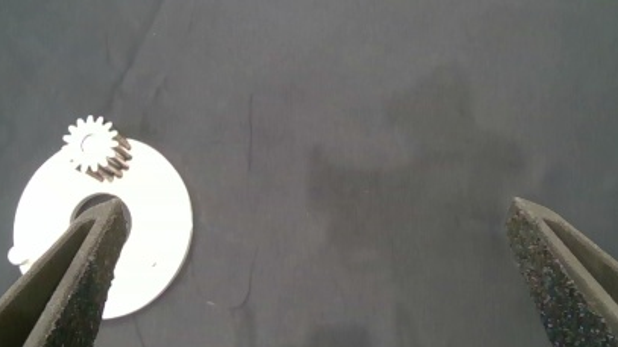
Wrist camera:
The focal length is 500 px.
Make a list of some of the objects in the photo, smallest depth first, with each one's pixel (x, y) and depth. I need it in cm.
small white gear: [91, 144]; 34.9 cm
white round disc: [157, 200]; 36.6 cm

